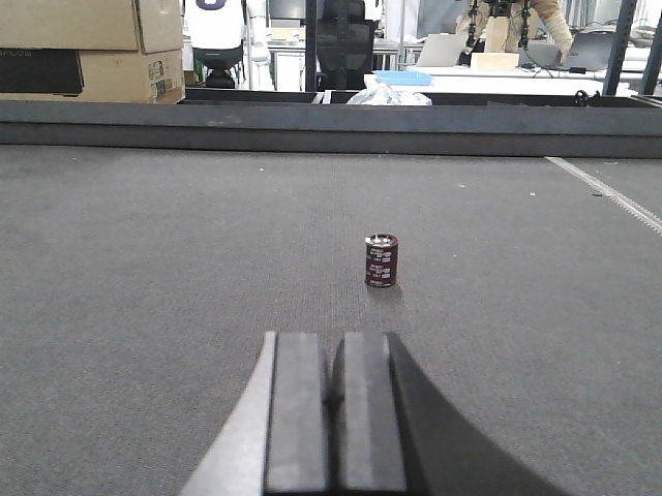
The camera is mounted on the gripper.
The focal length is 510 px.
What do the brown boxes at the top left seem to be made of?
They seem to be made of cardboard.
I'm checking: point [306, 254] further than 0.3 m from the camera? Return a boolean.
True
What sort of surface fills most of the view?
a flat, dark grey tabletop
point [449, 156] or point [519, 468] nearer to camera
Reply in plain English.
Of point [449, 156] and point [519, 468], nearest the camera position is point [519, 468].
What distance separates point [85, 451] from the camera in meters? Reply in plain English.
The z-distance from the camera to point [85, 451] is 0.287 m.
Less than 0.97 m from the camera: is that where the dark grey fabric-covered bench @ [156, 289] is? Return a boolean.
True
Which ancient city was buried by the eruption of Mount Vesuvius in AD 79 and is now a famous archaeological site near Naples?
It was Pompeii, though nearby Herculaneum was buried as well.
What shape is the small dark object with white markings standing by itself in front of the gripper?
a short cylinder
